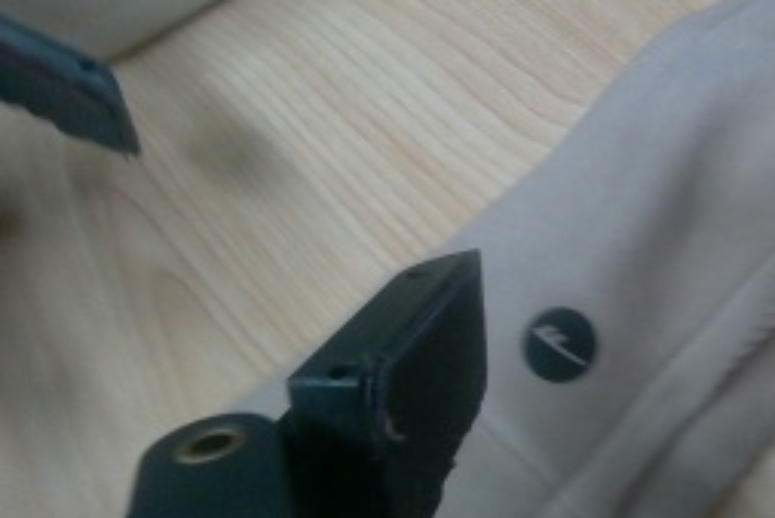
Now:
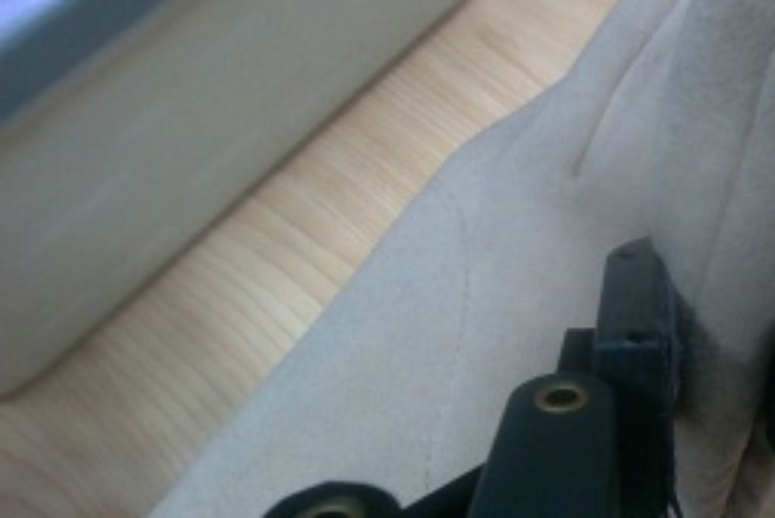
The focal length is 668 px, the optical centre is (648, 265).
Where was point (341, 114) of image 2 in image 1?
out of view
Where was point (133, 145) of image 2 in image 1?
out of view
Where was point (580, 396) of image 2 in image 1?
on the gripper
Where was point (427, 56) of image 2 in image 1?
out of view
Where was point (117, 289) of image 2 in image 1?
out of view
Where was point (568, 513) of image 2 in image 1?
on the gripper
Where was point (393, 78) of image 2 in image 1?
out of view
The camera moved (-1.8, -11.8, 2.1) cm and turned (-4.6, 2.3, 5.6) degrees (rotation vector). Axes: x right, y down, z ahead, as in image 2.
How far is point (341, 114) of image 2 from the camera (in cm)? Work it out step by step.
In image 1: out of view, so can't triangulate
Estimated depth ≈ 25.6 cm
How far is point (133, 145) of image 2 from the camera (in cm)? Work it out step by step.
In image 1: out of view, so can't triangulate
Estimated depth ≈ 20.0 cm
